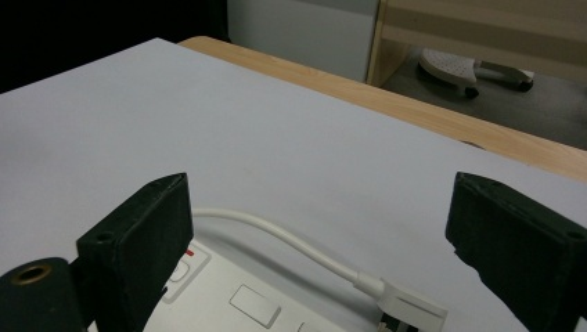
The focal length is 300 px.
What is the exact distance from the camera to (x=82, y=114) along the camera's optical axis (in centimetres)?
37.4

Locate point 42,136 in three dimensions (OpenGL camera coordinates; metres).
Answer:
(-0.286, 0.034, -0.340)

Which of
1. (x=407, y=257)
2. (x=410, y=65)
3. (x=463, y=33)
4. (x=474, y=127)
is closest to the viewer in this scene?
(x=407, y=257)

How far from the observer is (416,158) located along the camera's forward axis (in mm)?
312

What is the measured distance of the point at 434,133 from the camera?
34.2cm

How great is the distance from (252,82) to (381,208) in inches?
10.59

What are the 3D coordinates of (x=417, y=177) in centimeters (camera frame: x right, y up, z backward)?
(12.1, -1.2, -29.2)

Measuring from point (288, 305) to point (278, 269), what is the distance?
0.044 meters

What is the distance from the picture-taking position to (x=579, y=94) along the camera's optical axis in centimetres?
158.2

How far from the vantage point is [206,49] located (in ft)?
1.875

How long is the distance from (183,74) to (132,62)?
10.3 cm

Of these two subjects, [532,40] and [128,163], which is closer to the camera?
[128,163]

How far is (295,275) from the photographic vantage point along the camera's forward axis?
218 mm

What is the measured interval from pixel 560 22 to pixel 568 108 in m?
0.693

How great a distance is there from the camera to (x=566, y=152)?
348 mm

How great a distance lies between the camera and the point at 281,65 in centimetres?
52.0

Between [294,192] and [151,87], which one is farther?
[151,87]

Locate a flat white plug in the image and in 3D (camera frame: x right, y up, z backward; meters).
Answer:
(409, 309), at (0.065, -0.081, -0.169)
